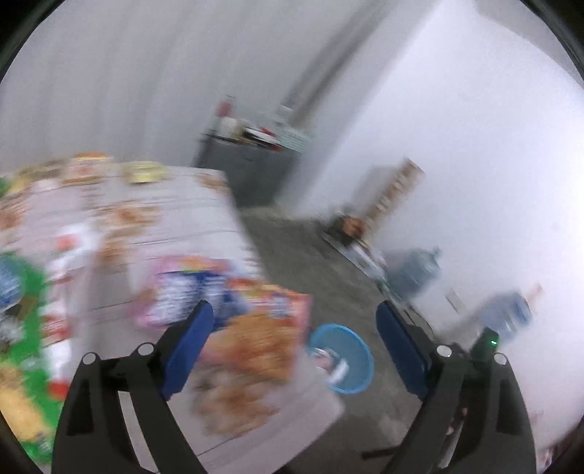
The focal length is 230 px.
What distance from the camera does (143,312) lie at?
0.708 feet

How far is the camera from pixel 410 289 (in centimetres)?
135.7

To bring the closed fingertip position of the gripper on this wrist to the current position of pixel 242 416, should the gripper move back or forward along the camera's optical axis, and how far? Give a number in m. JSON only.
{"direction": "forward", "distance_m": 0.057}

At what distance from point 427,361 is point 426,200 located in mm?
1634

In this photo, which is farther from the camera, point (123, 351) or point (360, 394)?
point (360, 394)

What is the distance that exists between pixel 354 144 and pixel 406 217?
0.64 metres

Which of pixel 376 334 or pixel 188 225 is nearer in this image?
pixel 188 225

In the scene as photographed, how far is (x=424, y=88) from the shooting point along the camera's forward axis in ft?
3.69

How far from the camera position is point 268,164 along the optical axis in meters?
1.16

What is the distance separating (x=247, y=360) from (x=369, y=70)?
149.6cm

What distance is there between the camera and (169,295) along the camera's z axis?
0.25 m

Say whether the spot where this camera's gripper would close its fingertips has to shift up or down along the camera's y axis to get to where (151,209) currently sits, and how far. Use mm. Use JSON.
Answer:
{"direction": "up", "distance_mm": 99}

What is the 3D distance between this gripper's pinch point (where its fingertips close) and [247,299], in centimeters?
17.2

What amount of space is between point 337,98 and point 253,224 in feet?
3.09

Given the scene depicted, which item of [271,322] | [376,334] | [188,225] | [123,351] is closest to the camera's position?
[123,351]

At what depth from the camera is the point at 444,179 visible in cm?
126.6

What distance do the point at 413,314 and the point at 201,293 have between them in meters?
1.61

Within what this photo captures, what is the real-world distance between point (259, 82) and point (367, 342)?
4.904 feet

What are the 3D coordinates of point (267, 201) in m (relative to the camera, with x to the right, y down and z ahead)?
(-0.163, -0.291, 1.422)

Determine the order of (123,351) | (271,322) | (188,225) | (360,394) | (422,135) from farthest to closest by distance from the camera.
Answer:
1. (422,135)
2. (360,394)
3. (188,225)
4. (271,322)
5. (123,351)

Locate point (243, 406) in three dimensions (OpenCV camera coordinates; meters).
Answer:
(-0.054, 0.176, 0.197)

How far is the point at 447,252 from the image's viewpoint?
4.318ft

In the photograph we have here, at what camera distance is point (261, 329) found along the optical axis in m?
0.27

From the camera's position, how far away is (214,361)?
213 mm

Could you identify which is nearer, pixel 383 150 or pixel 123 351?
pixel 123 351

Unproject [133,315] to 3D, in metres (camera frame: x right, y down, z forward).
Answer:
(-0.186, 0.081, 0.206)

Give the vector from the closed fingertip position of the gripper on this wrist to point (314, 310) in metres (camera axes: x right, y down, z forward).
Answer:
(0.099, 0.263, 0.882)
